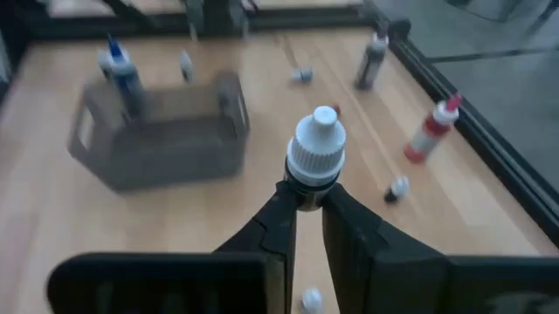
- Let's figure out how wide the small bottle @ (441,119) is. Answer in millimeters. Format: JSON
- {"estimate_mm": 33}
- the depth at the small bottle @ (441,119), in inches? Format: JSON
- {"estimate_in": 14.4}
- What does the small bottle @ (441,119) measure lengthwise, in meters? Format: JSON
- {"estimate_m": 0.110}
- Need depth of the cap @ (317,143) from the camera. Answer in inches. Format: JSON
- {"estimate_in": 3.1}
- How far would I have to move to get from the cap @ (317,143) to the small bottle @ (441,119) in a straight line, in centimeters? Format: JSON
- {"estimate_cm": 35.4}
